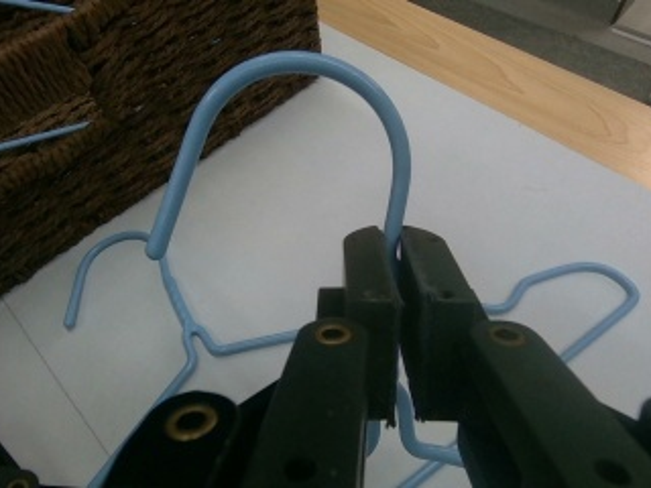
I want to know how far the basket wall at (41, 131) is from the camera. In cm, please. 21.6 cm
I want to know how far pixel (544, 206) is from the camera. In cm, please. 25.1 cm
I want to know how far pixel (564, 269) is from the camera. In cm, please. 22.7 cm
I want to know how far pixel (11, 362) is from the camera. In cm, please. 22.9 cm
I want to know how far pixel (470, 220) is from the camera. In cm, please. 25.0 cm
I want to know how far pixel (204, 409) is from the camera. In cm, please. 5.7 cm
